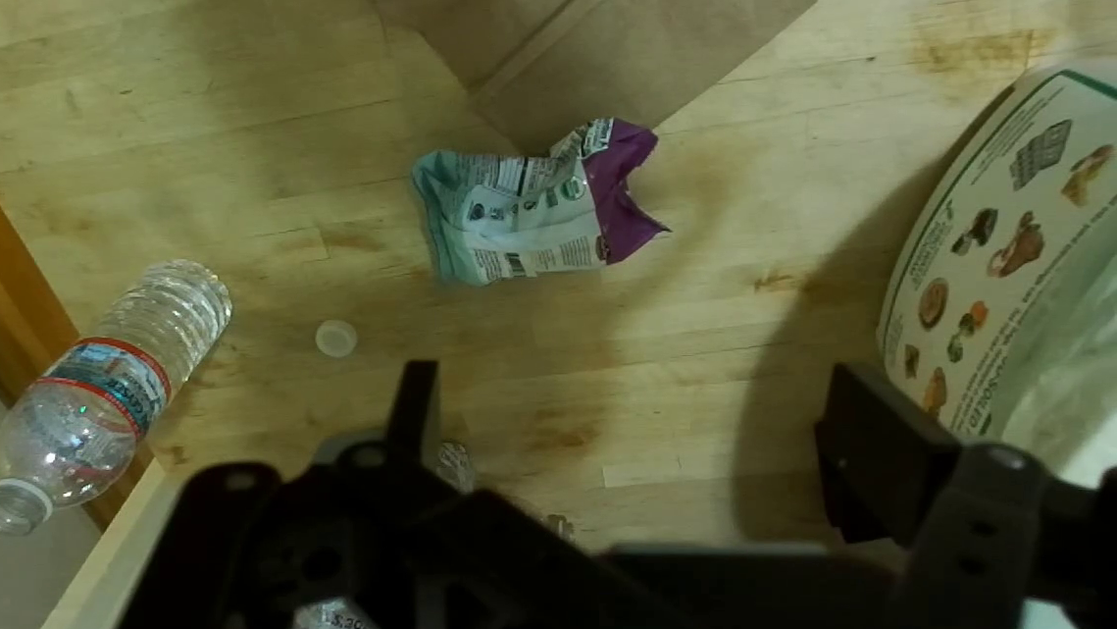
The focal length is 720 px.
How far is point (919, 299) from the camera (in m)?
0.393
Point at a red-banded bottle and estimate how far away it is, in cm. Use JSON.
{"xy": [106, 397], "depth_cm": 36.7}
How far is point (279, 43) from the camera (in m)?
0.394
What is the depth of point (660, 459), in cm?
54.3
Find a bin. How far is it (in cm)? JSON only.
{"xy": [1004, 255], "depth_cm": 33.0}
